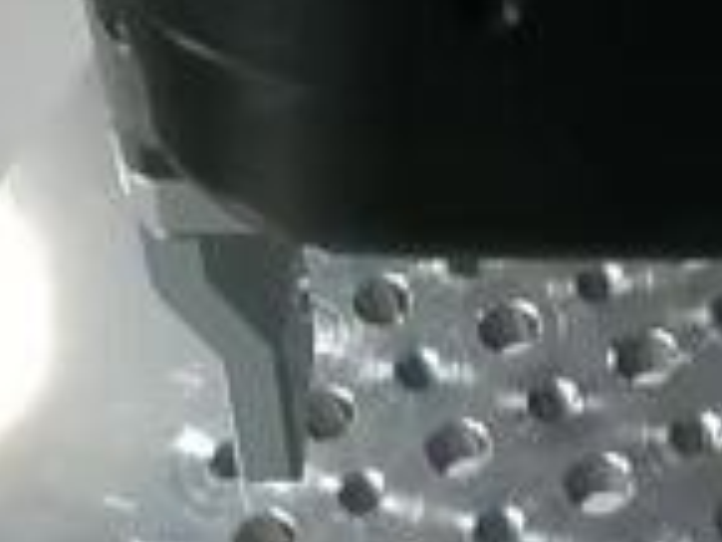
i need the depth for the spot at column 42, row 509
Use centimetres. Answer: It's 21.2 centimetres away.
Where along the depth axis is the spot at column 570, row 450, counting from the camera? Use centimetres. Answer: The depth is 19.6 centimetres.
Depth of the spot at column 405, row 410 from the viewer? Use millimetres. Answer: The depth is 207 millimetres.
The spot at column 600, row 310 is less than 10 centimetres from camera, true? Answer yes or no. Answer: No
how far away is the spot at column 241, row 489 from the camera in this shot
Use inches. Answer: That's 8.1 inches.
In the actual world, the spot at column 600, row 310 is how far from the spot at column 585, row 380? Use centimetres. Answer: Straight line: 1.2 centimetres.
